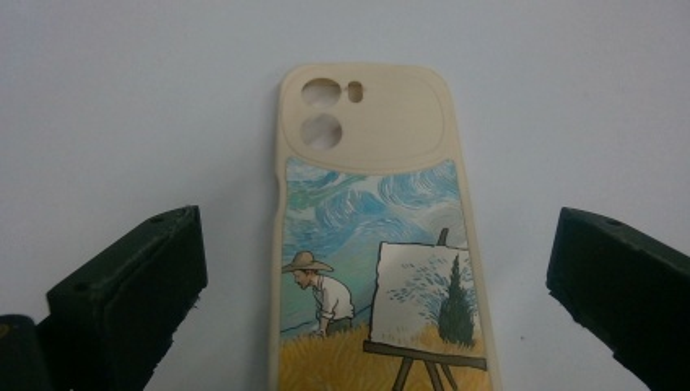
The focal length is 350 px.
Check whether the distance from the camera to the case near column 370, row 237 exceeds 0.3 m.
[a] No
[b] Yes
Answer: [a] No
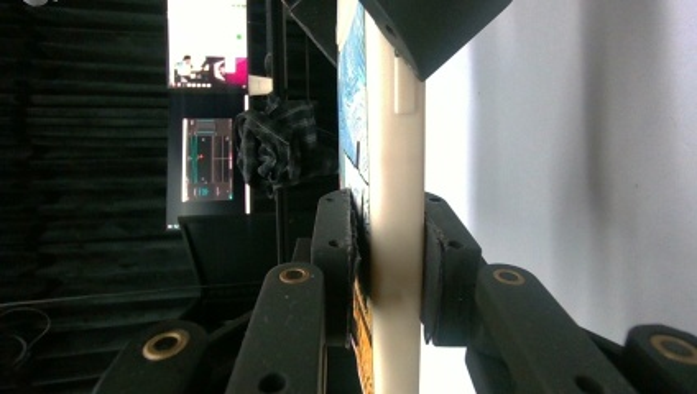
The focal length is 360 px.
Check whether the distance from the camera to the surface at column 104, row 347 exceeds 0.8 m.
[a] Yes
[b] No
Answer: [a] Yes
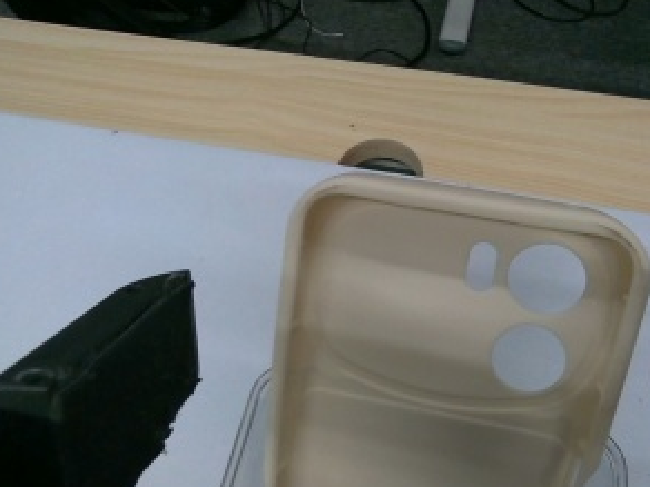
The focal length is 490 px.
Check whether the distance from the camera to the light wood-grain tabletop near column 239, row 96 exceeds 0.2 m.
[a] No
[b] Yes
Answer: [b] Yes
